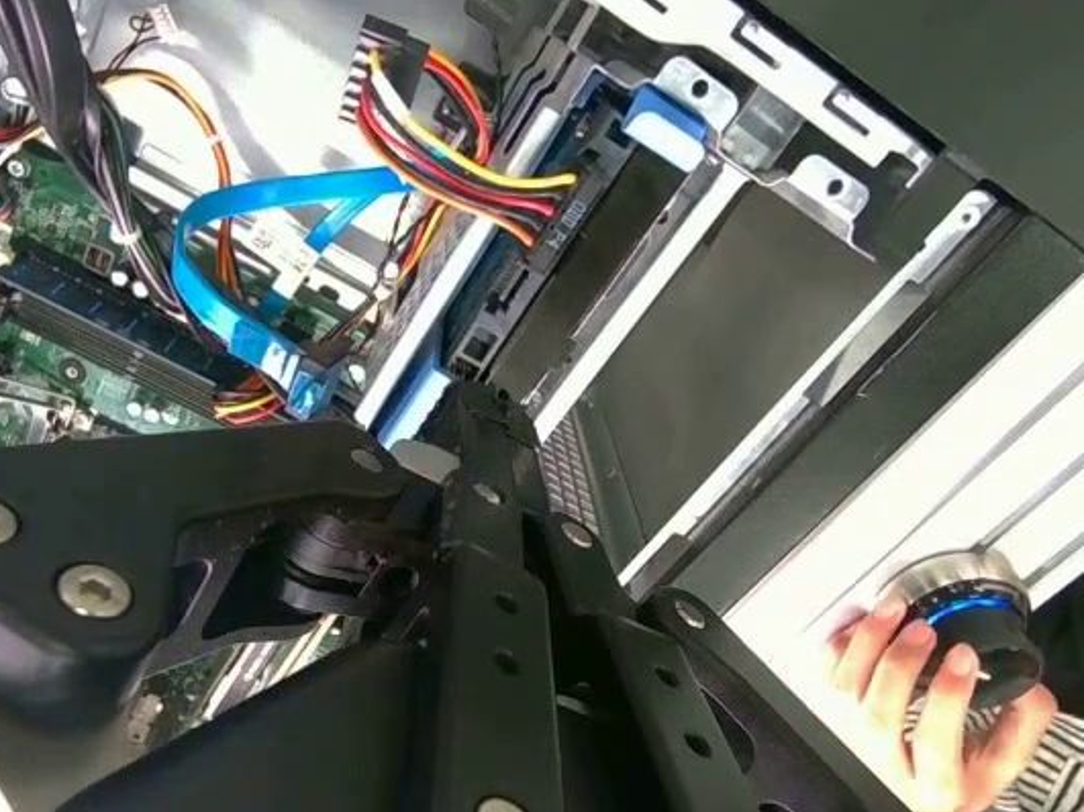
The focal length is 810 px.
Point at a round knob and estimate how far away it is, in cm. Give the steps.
Pixel: (972, 606)
Edges: (934, 554), (1003, 702)
Span in the image = √((1003 − 934)² + (702 − 554)²) = 163 px
Real span ≈ 7.6 cm
Distance = focal length × real span / span in the image = 810 × 7.6 / 163 = 37.8 cm
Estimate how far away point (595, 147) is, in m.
0.169
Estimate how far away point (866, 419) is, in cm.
17.7
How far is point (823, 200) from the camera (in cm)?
16.8
